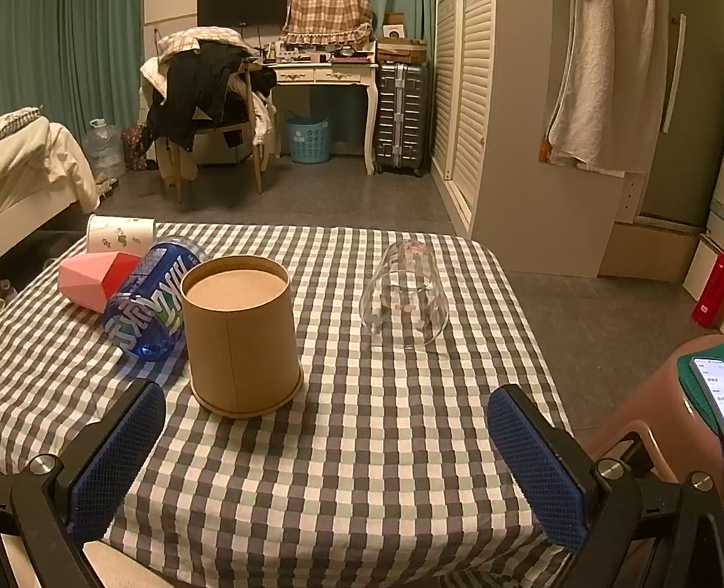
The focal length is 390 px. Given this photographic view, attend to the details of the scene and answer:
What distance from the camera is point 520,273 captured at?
1.474 meters

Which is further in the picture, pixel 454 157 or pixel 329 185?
pixel 329 185

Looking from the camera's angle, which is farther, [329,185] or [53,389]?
[329,185]

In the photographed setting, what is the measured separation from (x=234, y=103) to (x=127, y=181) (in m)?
1.171

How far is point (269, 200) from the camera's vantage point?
1.995 meters

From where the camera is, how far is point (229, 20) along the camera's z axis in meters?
2.149

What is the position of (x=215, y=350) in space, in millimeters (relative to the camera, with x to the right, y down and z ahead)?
(-91, 36, 229)

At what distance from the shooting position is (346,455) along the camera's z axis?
0.239 metres

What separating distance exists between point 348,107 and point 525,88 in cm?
164.5

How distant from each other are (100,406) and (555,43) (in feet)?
4.726

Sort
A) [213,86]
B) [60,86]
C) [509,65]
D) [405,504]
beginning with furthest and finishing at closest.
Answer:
[60,86] > [213,86] > [509,65] > [405,504]

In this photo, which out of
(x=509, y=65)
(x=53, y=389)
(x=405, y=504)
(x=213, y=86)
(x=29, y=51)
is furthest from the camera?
(x=29, y=51)

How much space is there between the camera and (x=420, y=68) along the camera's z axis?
6.686ft

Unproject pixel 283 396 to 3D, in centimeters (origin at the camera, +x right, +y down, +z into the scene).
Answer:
(-5.5, 7.3, 26.5)

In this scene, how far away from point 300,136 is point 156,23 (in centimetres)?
162.2

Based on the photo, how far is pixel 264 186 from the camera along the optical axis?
2.150 m

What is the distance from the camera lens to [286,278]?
25.4 centimetres

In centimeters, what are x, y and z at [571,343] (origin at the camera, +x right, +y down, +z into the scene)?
(69.7, 17.0, 114.7)

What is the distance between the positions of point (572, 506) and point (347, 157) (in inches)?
110.68

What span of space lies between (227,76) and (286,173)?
3.304 ft

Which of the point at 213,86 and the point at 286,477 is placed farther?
the point at 213,86

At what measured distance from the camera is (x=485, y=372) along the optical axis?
307 millimetres

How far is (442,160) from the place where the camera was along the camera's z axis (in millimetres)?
2152
